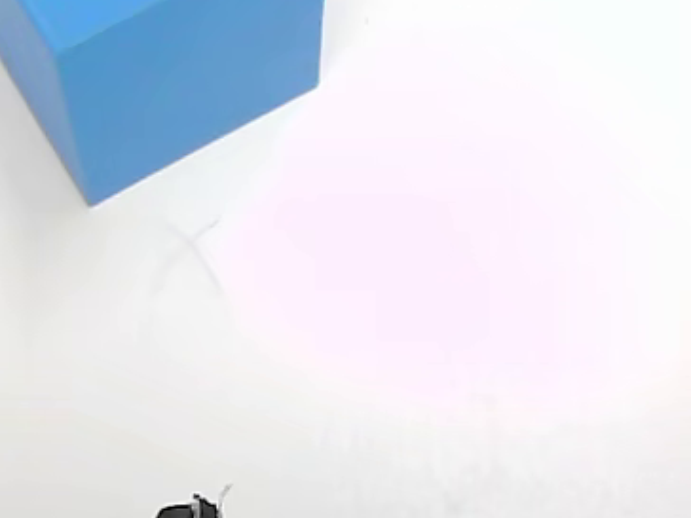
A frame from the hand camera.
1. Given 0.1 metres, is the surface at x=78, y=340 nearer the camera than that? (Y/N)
N.
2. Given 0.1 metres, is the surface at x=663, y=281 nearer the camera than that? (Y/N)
N.
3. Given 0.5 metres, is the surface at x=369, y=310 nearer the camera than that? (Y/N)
Y.
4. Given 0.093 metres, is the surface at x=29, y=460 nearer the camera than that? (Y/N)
N.
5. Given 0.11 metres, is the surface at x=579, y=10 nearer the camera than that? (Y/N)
N.
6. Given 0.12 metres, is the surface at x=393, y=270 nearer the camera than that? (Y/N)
N.
